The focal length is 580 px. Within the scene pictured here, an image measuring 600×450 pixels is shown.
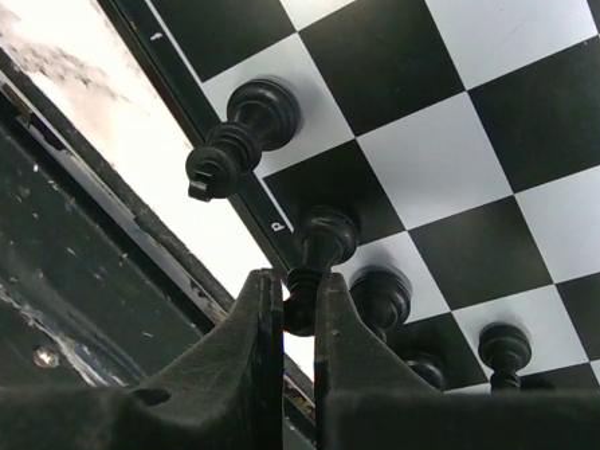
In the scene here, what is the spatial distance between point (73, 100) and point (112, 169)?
1.07 inches

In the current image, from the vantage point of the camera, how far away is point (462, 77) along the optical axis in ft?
0.457

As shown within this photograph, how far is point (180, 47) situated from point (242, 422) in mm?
120

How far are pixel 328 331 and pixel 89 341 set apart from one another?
188 mm

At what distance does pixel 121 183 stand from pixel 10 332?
104 millimetres

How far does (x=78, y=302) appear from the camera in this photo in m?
0.247

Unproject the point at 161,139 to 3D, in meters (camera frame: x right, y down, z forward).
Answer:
(-0.045, -0.028, 0.193)

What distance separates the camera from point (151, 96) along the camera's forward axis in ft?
0.609

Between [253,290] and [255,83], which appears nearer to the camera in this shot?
[253,290]

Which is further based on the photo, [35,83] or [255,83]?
[35,83]

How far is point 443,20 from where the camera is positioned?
0.133 meters

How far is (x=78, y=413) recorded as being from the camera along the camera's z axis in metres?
0.034

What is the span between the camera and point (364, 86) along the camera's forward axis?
147 mm

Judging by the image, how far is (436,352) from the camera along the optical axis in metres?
0.189

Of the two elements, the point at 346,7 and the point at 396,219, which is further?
the point at 396,219

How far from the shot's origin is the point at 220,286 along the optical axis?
0.734 ft

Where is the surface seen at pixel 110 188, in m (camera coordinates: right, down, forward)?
(-0.069, -0.013, 0.215)

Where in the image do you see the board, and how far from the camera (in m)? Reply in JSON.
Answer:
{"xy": [584, 83], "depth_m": 0.132}
